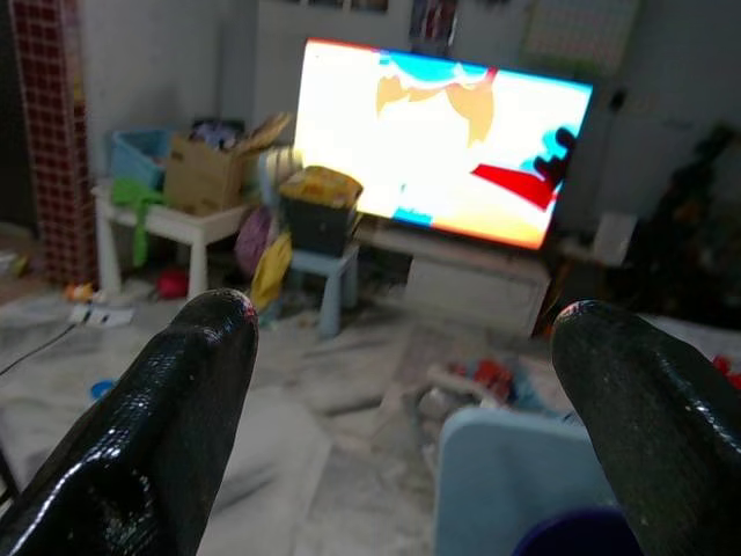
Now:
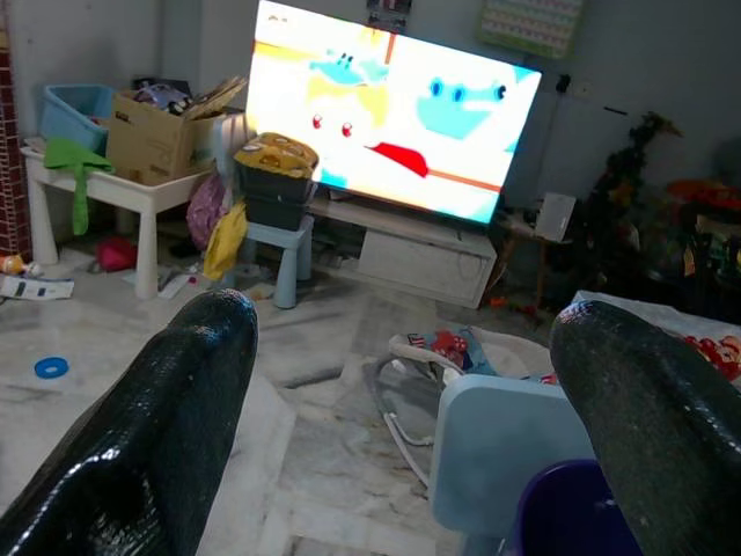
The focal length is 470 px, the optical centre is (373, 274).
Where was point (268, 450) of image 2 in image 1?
[300, 479]
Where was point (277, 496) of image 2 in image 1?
[306, 528]
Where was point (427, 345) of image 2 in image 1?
[469, 375]
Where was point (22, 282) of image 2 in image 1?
[89, 309]
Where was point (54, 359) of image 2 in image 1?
[109, 382]
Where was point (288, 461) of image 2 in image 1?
[320, 492]
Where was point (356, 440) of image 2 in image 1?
[391, 473]
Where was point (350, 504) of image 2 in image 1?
[380, 541]
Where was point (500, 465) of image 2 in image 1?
[506, 509]
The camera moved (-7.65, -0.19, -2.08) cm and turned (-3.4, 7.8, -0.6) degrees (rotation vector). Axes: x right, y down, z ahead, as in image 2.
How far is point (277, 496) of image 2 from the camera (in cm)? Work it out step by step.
In image 1: (306, 528)
Lens distortion: small
With the camera's turn undone = (306, 528) rotated by (3.4, -7.8, 0.6) degrees = (240, 499)
Shift in x = 240 - 277 = -37 px
Pixels from centre = 240 - 373 = -133 px
Depth = (focal length × move right - pixels from centre × move ahead) / shift = (470 × (-7.65) - (-133) × (-2.08)) / (-37) = (-3595.5 - 276.64) / (-37) = -3872.14 / (-37) = 104.7 cm
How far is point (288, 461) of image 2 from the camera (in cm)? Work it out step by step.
In image 1: (320, 492)
Lens distortion: small
With the camera's turn undone = (320, 492) rotated by (3.4, -7.8, 0.6) degrees = (254, 463)
Shift in x = 254 - 288 = -34 px
Pixels from centre = 254 - 373 = -119 px
Depth = (focal length × move right - pixels from centre × move ahead) / shift = (470 × (-7.65) - (-119) × (-2.08)) / (-34) = (-3595.5 - 247.52) / (-34) = -3843.02 / (-34) = 113.0 cm
